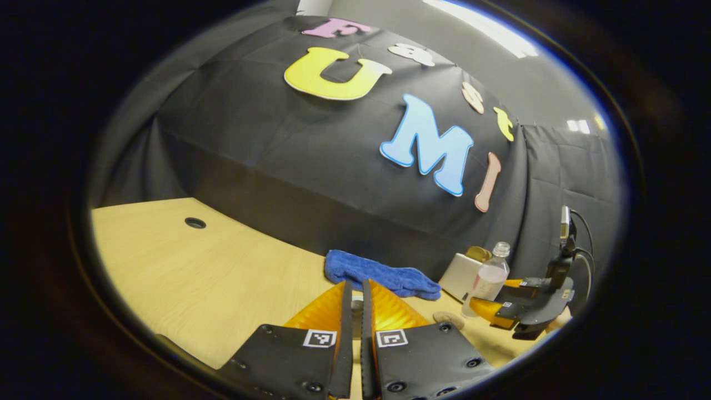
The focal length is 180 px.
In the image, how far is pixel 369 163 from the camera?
1.690 ft

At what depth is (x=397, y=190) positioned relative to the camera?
0.541 meters

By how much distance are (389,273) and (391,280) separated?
2.12 inches

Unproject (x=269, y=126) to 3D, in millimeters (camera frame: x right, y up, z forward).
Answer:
(-254, 267, 434)

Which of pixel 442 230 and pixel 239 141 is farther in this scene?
pixel 442 230

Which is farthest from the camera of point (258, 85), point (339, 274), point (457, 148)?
point (457, 148)

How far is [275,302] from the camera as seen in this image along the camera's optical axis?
21.0 centimetres

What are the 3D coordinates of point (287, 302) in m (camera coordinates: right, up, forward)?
(-0.106, -0.171, 0.224)

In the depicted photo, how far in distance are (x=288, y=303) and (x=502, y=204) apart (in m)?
1.001

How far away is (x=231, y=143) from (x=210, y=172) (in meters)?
0.125

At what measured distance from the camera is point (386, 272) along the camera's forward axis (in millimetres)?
471

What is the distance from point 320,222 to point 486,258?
579 mm

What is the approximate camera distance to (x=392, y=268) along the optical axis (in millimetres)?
537

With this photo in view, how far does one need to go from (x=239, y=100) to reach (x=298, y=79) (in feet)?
0.702

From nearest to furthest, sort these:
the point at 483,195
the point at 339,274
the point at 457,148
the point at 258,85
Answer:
the point at 339,274 < the point at 258,85 < the point at 457,148 < the point at 483,195

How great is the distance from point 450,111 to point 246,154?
81.2 cm

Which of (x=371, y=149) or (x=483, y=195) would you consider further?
(x=483, y=195)

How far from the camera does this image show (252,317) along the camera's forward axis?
15.2 centimetres

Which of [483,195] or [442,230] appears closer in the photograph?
[442,230]

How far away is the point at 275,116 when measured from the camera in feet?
1.424

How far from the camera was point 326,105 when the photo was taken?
1.534ft

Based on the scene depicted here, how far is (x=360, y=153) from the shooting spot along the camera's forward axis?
0.506 m

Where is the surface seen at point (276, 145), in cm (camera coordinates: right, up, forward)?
(-22.7, 19.5, 44.9)
